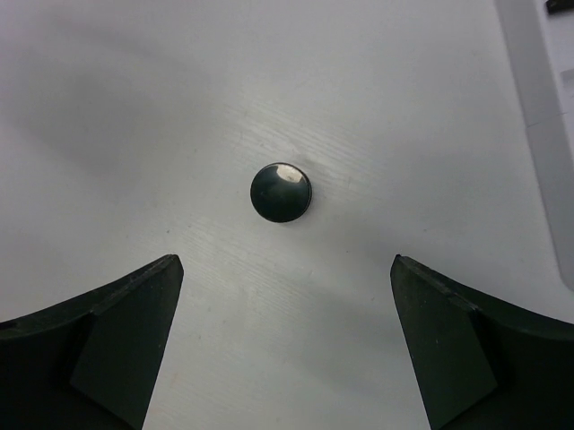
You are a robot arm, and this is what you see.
Q1. How far from the camera would you say pixel (106, 167) is? Measure in centimeters. Use a full sentence.
A1. In this image, the depth of pixel (106, 167) is roughly 31.0 cm.

Q2. Tell me the distance from the viewpoint to pixel (348, 417). Measure in centimeters. Use a full sentence.
A2. The z-distance from the camera to pixel (348, 417) is 28.9 cm.

Q3. the depth at pixel (451, 270)? Measure in centimeters. Use a full sentence.
A3. The distance from the camera to pixel (451, 270) comes out to 27.5 cm.

Q4. In terms of distance to the camera, which is greater: pixel (421, 64) or pixel (138, 363)? Use a full sentence.
A4. In this photo, of pixel (421, 64) and pixel (138, 363), the more distant one is pixel (421, 64).

Q5. Please report the distance between the lens and pixel (91, 219). Measure in centimeters. Use a full sentence.
A5. The distance from the camera to pixel (91, 219) is 31.4 cm.

Q6. Could you tell me how far apart pixel (87, 91) and pixel (348, 417) really are? Measure in centimeters. Use a full sentence.
A6. The 3D distance between pixel (87, 91) and pixel (348, 417) comes to 35.9 cm.

Q7. For this image, determine the depth of pixel (87, 91). Measure in centimeters. Use a full sentence.
A7. From the lens, pixel (87, 91) is about 31.0 cm away.

